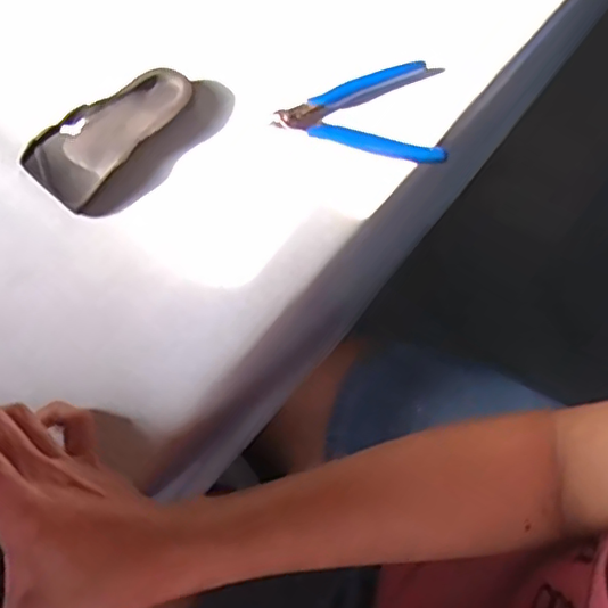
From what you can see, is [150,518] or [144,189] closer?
[150,518]

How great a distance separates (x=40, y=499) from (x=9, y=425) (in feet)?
0.14

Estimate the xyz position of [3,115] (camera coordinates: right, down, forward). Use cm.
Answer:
(-20.2, -12.7, 43.0)

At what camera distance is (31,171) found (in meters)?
0.41

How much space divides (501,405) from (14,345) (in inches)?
14.23

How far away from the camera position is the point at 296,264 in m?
0.41

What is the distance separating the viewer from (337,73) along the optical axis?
2.053ft

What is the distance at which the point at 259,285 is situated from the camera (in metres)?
0.40

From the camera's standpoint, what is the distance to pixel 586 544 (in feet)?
1.08

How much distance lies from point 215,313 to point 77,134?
0.15 metres

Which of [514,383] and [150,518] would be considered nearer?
[150,518]

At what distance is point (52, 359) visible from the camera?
1.238 feet

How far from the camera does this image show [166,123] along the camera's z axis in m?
0.43

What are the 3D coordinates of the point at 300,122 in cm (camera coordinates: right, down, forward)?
(-0.3, -12.3, 44.4)

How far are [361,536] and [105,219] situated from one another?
0.24 m

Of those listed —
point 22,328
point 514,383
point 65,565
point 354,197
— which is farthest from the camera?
point 514,383

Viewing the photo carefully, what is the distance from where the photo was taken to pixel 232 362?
14.94 inches

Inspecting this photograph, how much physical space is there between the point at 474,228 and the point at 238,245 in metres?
1.10

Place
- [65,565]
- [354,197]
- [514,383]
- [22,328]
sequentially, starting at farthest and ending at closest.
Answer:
[514,383]
[354,197]
[22,328]
[65,565]

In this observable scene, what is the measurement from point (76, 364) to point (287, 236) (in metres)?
0.15

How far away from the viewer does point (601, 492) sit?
0.29 metres

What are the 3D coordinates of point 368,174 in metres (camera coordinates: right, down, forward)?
(0.042, -0.085, 0.434)

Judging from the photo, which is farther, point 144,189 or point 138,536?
point 144,189
